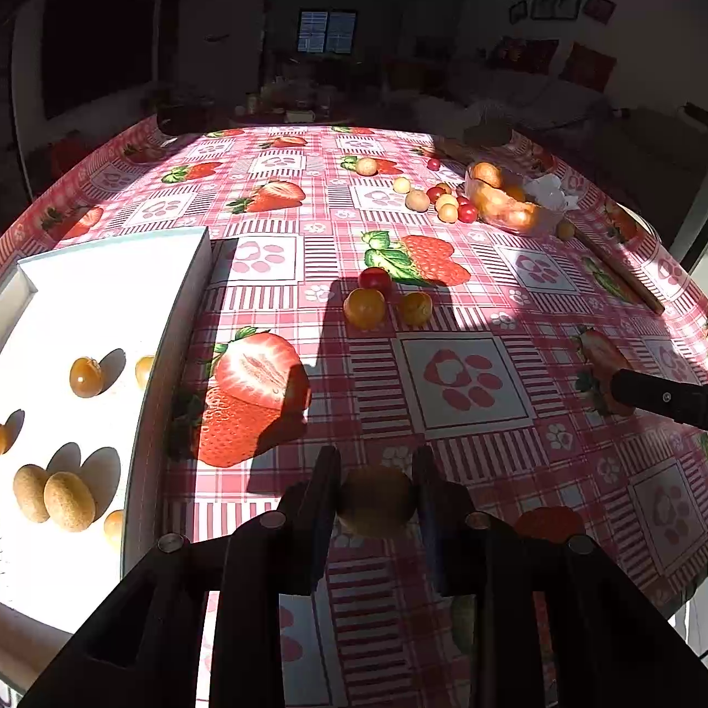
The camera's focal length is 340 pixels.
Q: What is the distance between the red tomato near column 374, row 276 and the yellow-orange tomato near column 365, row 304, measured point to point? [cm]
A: ~2.9 cm.
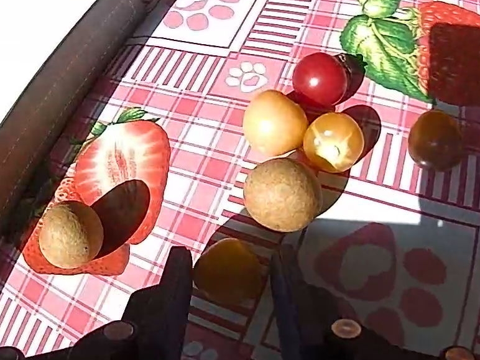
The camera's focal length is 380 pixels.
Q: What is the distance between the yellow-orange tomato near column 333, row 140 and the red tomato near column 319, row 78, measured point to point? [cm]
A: ~2.8 cm.
